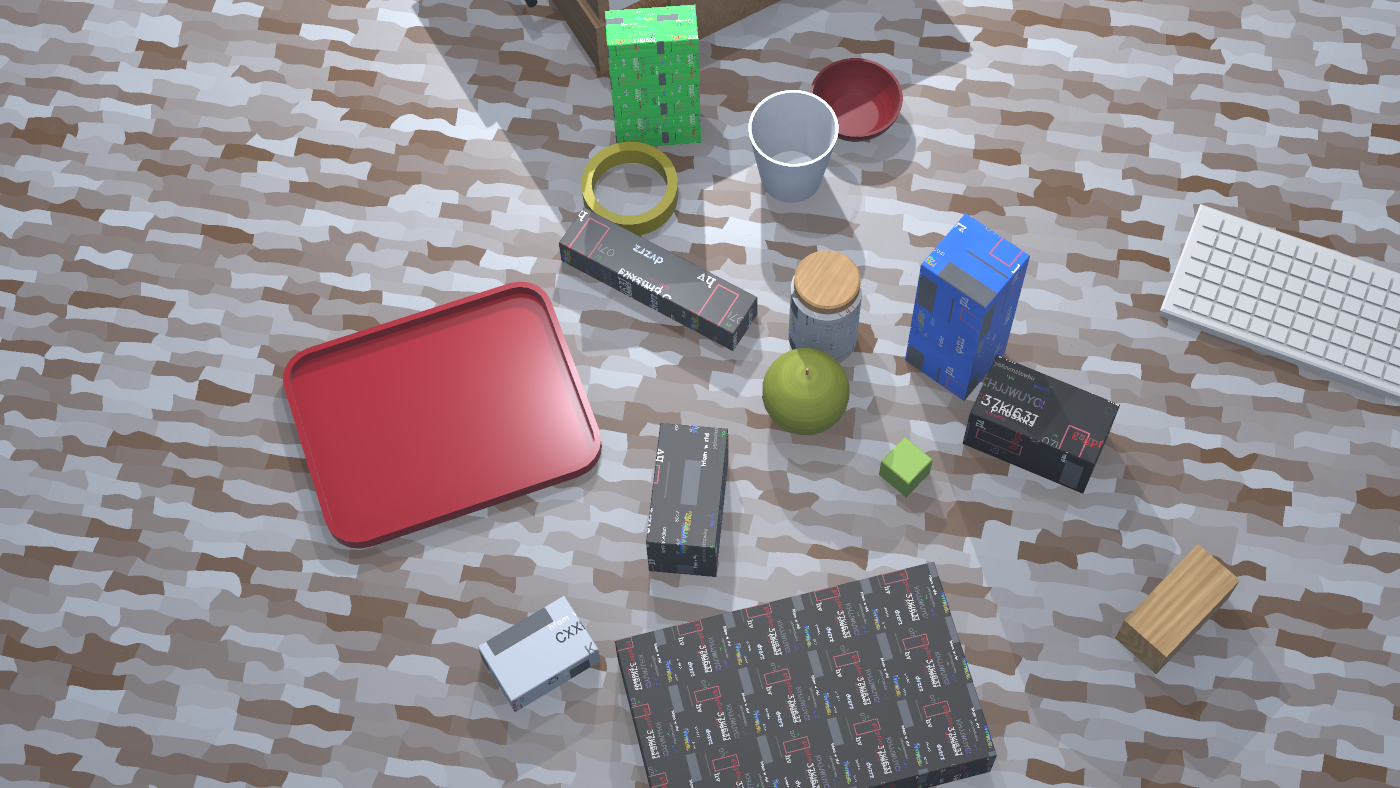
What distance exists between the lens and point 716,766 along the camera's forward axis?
181.2 centimetres

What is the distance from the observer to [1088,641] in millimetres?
1912

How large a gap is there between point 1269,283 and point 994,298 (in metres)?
0.359

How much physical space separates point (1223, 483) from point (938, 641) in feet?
1.099

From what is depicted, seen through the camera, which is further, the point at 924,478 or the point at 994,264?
the point at 924,478

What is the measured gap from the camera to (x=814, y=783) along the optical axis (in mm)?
1804

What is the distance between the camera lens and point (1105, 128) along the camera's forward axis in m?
2.147

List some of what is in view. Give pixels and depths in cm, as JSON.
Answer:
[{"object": "jar", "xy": [825, 304], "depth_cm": 192.5}]

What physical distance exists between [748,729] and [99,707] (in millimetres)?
591

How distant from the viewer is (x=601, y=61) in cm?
215.6

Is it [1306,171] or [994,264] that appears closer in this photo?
[994,264]

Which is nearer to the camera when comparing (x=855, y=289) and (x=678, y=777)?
(x=678, y=777)

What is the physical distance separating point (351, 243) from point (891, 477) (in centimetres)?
59.2

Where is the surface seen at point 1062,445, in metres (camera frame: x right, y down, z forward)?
(0.332, 0.047, 1.919)

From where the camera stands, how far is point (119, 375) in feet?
6.702

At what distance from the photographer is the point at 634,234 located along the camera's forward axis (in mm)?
2058

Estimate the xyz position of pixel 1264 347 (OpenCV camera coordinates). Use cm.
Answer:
(54.5, -4.5, 202.4)

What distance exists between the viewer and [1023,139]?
84.35 inches
